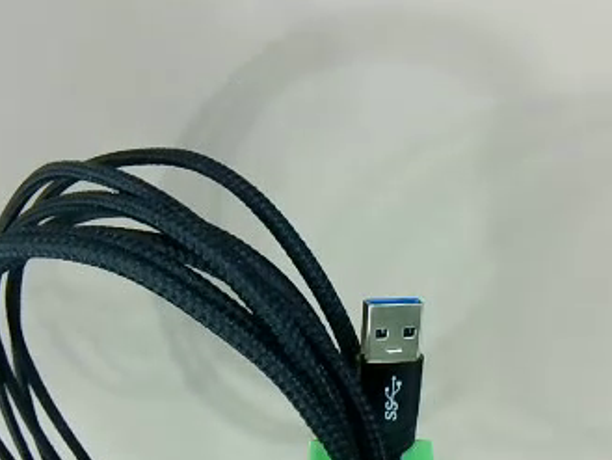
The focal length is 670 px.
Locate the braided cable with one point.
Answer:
(142, 328)

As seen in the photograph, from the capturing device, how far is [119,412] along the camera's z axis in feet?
0.96

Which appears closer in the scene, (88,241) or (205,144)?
(88,241)

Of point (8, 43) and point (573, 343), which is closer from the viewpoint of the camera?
point (573, 343)

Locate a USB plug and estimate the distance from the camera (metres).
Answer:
(395, 349), 0.132 metres

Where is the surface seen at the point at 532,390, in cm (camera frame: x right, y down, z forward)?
(8.9, 6.1, 24.7)

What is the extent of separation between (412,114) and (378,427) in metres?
0.14

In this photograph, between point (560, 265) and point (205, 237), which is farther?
point (560, 265)

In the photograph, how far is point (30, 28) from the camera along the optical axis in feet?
0.91

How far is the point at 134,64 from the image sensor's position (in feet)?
0.88

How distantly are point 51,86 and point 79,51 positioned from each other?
20mm

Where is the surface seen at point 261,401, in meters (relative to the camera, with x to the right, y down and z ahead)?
(-0.019, 0.071, 0.274)

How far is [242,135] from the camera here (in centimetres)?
26.1

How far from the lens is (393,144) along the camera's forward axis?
0.25m

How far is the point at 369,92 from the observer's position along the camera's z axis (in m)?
0.25

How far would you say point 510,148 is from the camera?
0.24 m

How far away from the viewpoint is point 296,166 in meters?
0.26

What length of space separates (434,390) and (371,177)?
0.284 ft

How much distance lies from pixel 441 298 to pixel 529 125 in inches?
2.88
